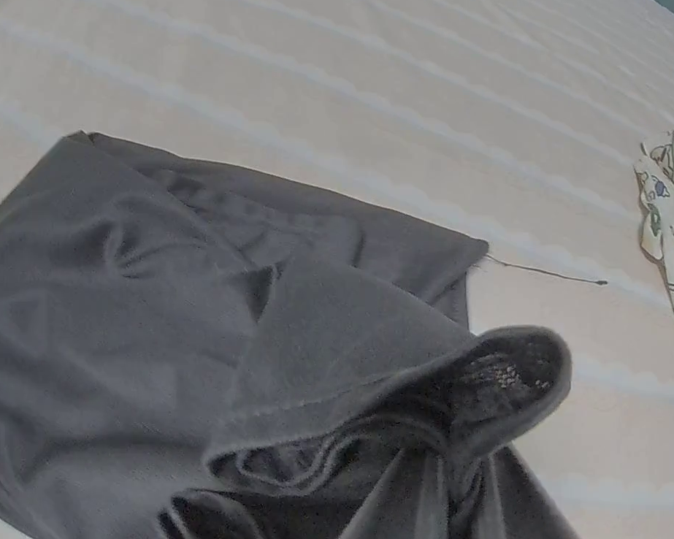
Q: How far away from the viewer does the spot at (418, 223) sit?
Options: 0.222m | 0.058m | 0.113m
A: 0.222m
Q: distance camera the spot at (255, 18)
Options: 0.158m | 0.227m | 0.325m | 0.111m
A: 0.325m
Q: Who's closer to the camera, the spot at (478, 82) or the spot at (508, 259)?
Options: the spot at (478, 82) | the spot at (508, 259)
A: the spot at (508, 259)
Q: What's the distance between the spot at (134, 438) and the spot at (418, 223)?
Options: 0.290m | 0.117m | 0.184m | 0.456m
A: 0.184m
Q: Range to the spot at (667, 361)?
Options: 0.207m | 0.139m
A: 0.207m
Q: Camera-to-spot at (190, 318) range?
Options: 0.186m | 0.116m
A: 0.186m
Q: Are the camera and the spot at (134, 438) less than 0.26m apart?
Options: No | Yes
A: Yes
Q: What's the distance between the spot at (255, 18) and the spot at (190, 318)?
Options: 0.429m | 0.291m
A: 0.291m
